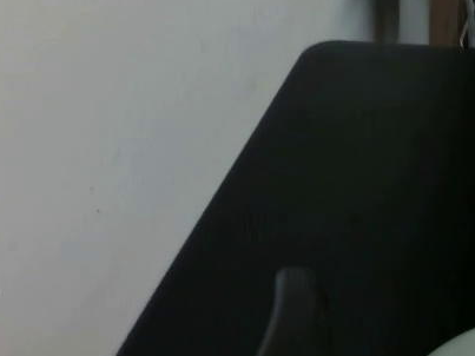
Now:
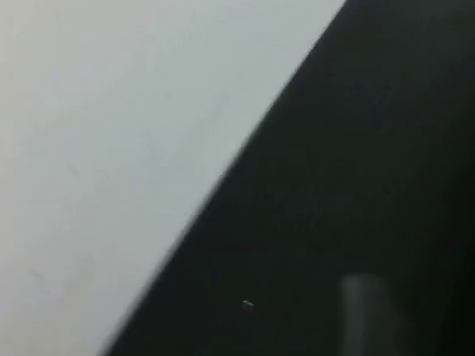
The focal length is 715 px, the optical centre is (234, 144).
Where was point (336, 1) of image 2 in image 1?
[263, 98]
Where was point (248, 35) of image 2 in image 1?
[176, 138]
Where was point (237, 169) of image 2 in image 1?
[177, 269]
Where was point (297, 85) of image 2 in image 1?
[232, 181]
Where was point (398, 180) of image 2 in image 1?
[336, 267]
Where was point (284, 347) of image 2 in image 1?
out of view
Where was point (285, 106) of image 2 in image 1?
[222, 202]
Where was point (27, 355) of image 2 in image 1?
out of view
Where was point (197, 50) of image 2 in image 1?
[125, 157]
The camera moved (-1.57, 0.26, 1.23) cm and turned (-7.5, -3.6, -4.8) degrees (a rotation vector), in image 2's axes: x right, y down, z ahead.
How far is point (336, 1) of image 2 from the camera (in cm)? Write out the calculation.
Same point in image 1: (263, 98)
Lens distortion: small
Without the rotation = (263, 98) rotated by (7.5, 3.6, 4.8) degrees = (317, 7)
Shift in x = 317 - 336 = -19 px
Pixels from centre = 317 - 234 = 83 px
Depth = (focal length · move right - pixels from centre · move ahead) / shift = (715 · (-1.57) - 83 · 1.23) / (-19) = (-1122.55 - 102.09) / (-19) = -1224.64 / (-19) = 64.5 cm
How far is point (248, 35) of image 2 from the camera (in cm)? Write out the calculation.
Same point in image 1: (176, 138)
Lens distortion: small
Without the rotation = (176, 138) rotated by (7.5, 3.6, 4.8) degrees = (225, 41)
Shift in x = 225 - 248 = -23 px
Pixels from centre = 225 - 234 = -9 px
Depth = (focal length · move right - pixels from centre · move ahead) / shift = (715 · (-1.57) - (-9) · 1.23) / (-23) = (-1122.55 - (-11.07)) / (-23) = -1111.48 / (-23) = 48.3 cm
